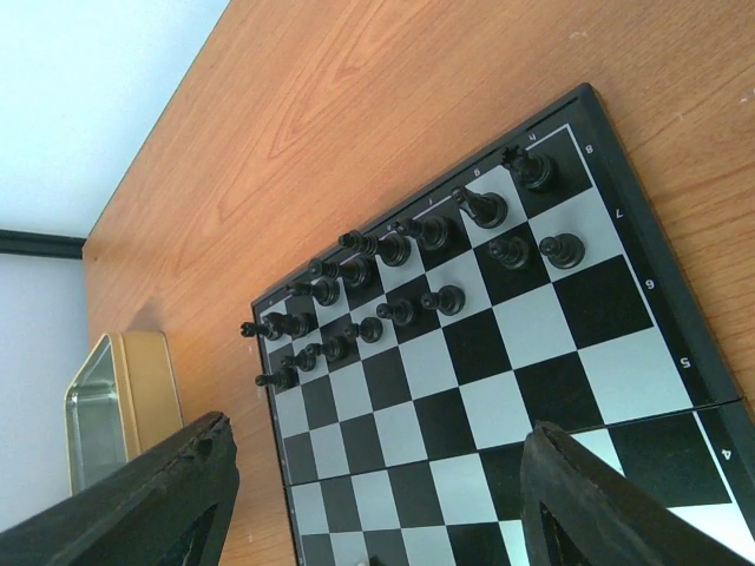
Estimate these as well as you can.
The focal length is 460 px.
Question: How far does the board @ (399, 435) sit to either side of the jaws?
Answer: Right: 9 millimeters

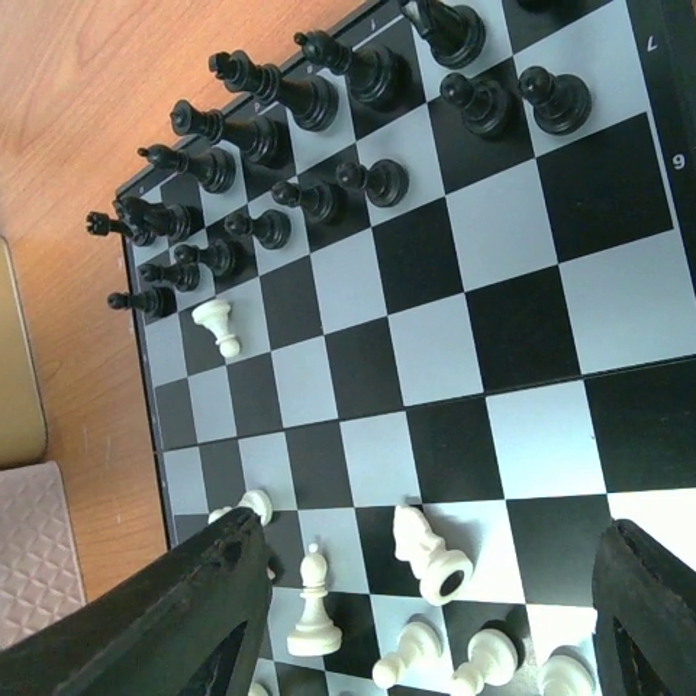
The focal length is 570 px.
Question: How far does the white pawn @ (212, 315) sit to either side of the jaws?
a. left: 93 millimeters
b. right: 93 millimeters
Answer: a.

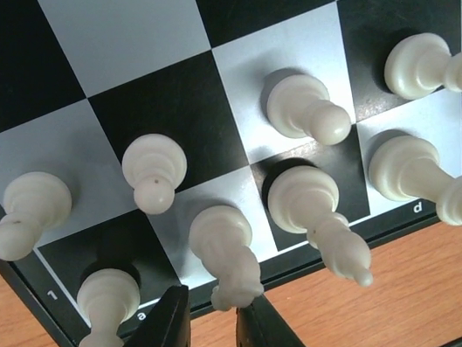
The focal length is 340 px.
Question: How far does the board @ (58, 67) sit to either side of the jaws?
a. right: 36 millimeters
b. left: 36 millimeters
Answer: b.

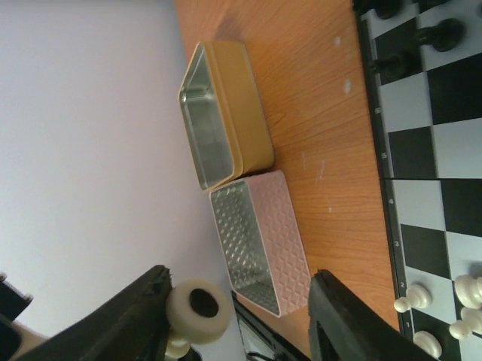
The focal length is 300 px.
Question: How far does the white pawn @ (417, 297) sit to either side of the jaws?
a. left: 117 millimeters
b. right: 117 millimeters
Answer: b.

